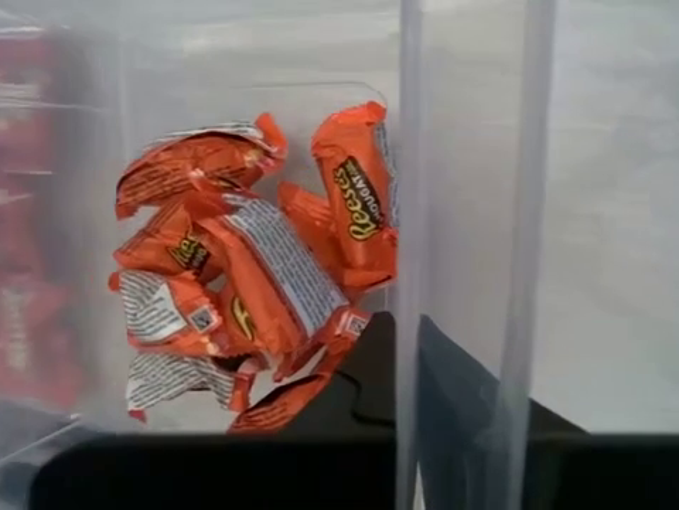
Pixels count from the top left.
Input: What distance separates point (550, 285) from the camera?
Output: It's 193 millimeters away.
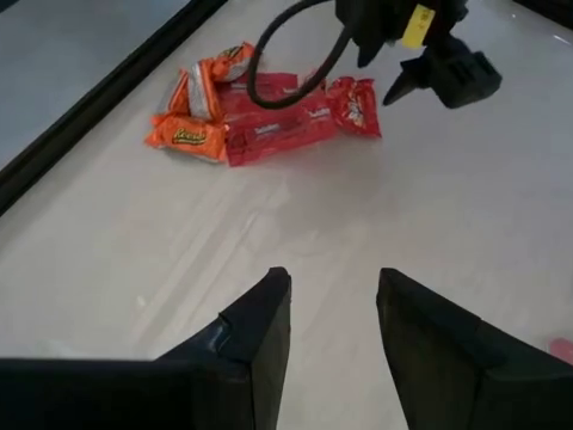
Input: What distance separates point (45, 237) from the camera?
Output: It's 336 millimeters away.
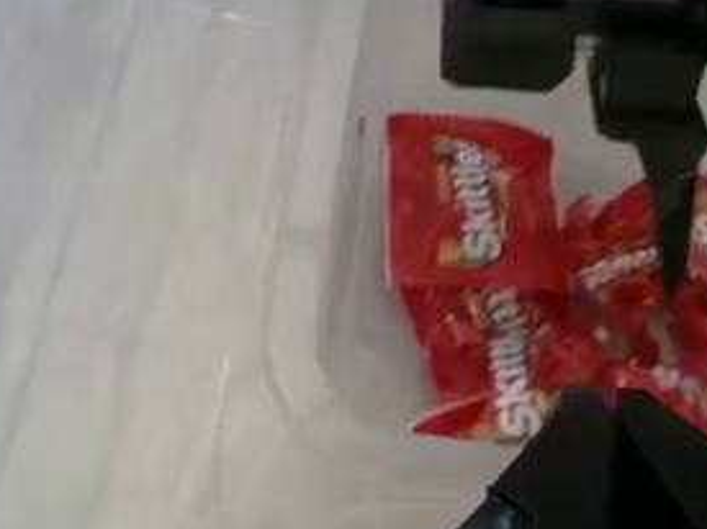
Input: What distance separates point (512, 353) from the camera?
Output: It's 308 millimeters away.
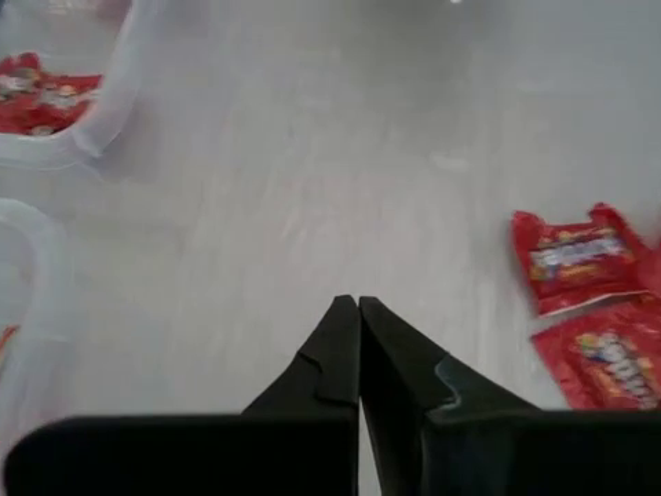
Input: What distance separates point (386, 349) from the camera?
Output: It's 79 millimeters away.
